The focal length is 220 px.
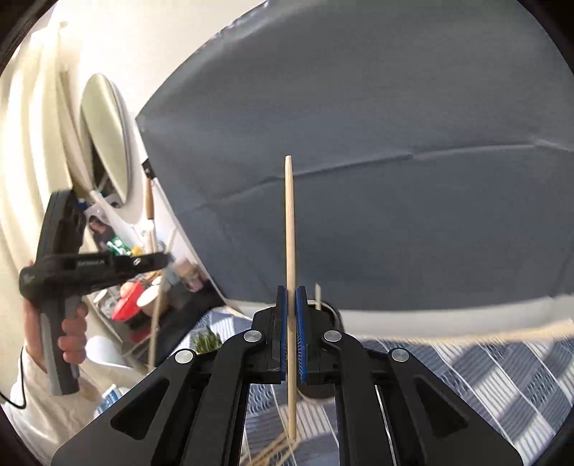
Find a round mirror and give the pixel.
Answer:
(105,140)

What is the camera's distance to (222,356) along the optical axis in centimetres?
6.6

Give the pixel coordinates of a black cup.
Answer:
(334, 314)

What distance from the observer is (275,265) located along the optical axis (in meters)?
0.48

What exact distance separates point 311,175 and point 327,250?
139mm

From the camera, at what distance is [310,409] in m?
0.29

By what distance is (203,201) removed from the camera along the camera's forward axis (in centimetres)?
47.7

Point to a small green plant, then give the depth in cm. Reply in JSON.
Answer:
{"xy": [206, 341], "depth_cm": 38.0}

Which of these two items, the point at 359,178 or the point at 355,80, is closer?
the point at 355,80

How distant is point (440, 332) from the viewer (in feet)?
1.05

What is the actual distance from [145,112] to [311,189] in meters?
0.48

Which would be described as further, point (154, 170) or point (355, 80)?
point (154, 170)

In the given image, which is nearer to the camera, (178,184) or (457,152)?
(457,152)

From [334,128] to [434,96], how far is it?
15.0 cm

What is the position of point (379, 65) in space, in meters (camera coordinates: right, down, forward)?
(0.116, -0.218, 0.193)

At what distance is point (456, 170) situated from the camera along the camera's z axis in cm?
21.7

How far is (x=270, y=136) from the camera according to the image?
1.050ft

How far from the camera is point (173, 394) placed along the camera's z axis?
0.05 m

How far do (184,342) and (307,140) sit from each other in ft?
1.97

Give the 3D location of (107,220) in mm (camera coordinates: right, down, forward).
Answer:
(-955, -99, 886)
